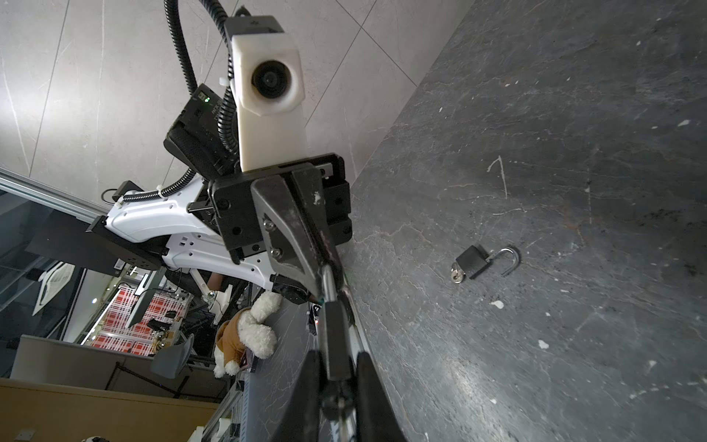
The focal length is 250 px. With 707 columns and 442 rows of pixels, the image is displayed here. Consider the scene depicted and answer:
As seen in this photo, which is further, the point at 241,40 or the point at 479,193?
the point at 479,193

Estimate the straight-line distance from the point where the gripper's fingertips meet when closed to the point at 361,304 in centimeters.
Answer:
38.7

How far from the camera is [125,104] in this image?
575 mm

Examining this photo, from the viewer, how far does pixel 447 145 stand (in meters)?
0.447

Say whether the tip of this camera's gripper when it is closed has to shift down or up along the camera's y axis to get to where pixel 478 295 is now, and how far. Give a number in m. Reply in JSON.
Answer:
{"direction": "down", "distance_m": 0.034}

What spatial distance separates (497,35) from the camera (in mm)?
456

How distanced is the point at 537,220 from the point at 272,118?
0.301 metres

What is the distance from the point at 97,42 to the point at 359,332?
30.27 inches

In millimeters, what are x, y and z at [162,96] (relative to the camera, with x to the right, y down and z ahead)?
(-415, -276, 584)

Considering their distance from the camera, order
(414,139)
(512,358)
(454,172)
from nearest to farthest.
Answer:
1. (512,358)
2. (454,172)
3. (414,139)

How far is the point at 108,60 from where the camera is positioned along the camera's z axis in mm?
535

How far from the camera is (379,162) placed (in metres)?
0.627

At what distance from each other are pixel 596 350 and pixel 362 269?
347 millimetres

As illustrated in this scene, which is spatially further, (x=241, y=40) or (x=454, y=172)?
(x=454, y=172)

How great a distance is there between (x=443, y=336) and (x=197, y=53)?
718 mm

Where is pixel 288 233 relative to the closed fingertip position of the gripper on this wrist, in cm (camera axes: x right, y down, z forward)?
(-2.6, -4.4, 4.1)

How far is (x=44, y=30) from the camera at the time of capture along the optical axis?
495 mm

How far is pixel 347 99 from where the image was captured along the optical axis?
2.227 feet

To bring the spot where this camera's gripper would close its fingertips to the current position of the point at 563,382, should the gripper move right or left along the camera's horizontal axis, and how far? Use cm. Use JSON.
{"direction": "right", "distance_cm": 19.6}

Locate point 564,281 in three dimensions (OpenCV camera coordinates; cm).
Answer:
(22.0, 5.4, 23.9)

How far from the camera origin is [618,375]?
191 mm

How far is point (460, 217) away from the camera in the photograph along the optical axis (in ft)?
1.201

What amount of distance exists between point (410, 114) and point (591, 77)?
13.31 inches

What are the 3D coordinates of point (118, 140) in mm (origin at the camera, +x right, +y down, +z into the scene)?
(-537, -185, 604)

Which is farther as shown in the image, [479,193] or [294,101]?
[479,193]

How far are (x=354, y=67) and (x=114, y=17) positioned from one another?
20.46 inches

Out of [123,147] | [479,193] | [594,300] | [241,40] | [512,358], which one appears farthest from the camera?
[123,147]
